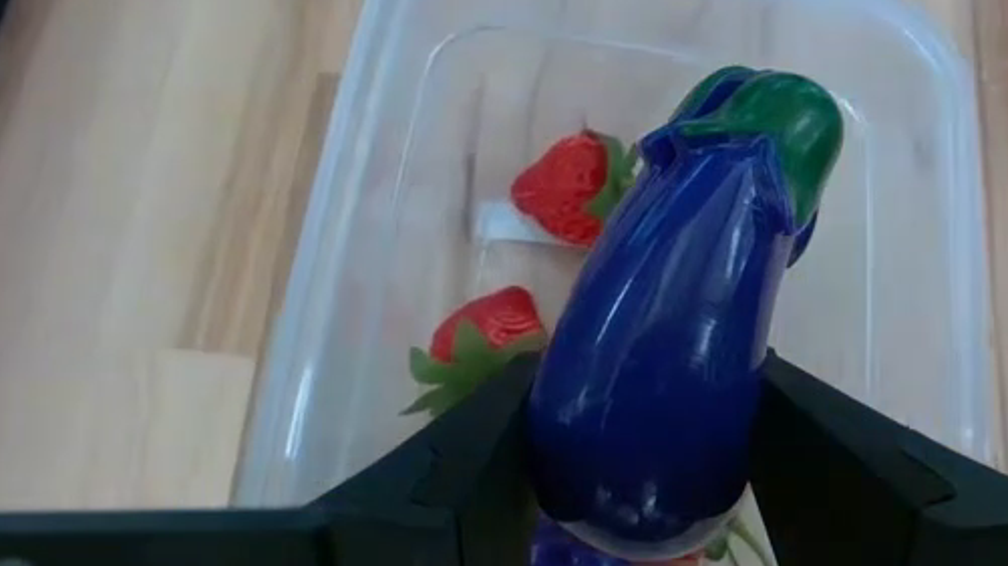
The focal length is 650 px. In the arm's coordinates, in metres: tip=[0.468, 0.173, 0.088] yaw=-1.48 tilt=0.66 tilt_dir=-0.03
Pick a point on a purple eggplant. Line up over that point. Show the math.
Purple eggplant: pixel (677, 333)
Going straight down, the gripper lands at: (637, 381)
Error right in the picture: about -0.001 m
Error up in the picture: about 0.002 m
Picture right, in the arm's axes = (cos(yaw), sin(yaw)) = (cos(-1.48), sin(-1.48)) = (0.091, -0.996)
Picture up, in the arm's axes = (-sin(yaw), cos(yaw)) = (0.996, 0.091)
Move = error right * picture right + error up * picture up = -0.001 * (0.091, -0.996) + 0.002 * (0.996, 0.091) = (0.002, 0.001) m
Goal = tip + move = (0.468, 0.173) + (0.002, 0.001) = (0.470, 0.174) m
Length of the move = sqrt(0.002^2 + 0.001^2) = 0.002 m
Lined up before the move (within 0.02 m)? 0.002 < 0.02, so yes
